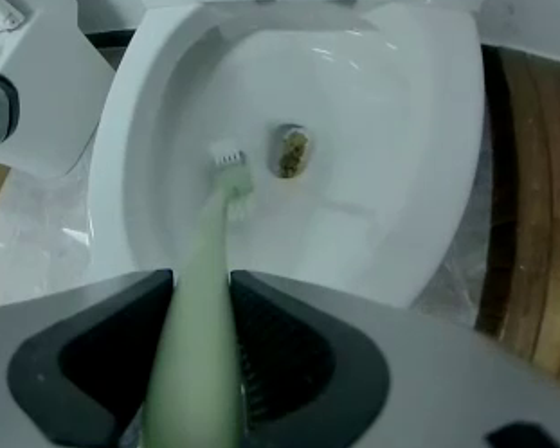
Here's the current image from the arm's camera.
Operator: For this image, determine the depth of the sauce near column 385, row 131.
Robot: No sauce in view
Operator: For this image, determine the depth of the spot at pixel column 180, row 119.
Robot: 33.5 cm
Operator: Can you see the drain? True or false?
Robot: True
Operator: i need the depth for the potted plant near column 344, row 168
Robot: No potted plant in this image
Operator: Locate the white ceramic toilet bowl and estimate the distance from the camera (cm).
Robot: column 409, row 159, 22.3 cm
